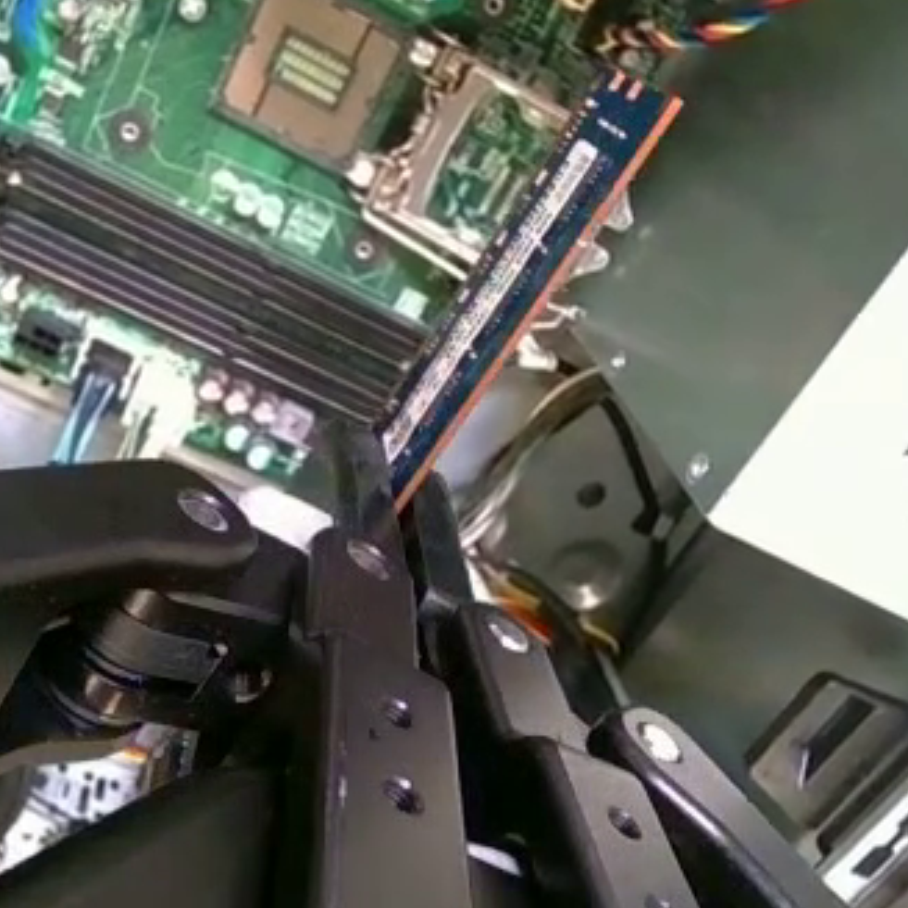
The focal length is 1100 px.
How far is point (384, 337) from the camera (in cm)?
33.7
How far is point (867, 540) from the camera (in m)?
0.220
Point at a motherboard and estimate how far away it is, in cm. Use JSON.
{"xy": [179, 134], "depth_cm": 30.9}
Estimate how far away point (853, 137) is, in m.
0.221
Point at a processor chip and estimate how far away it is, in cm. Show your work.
Position in the image: (315, 62)
Edges: (279, 142), (343, 0)
Size in the image = sqrt((343 - 279)**2 + (142 - 0)**2) = 156 px
True size ~ 4.0 cm
Distance = focal length * true size / size in the image = 1100 * 4.0 / 156 = 28.2 cm
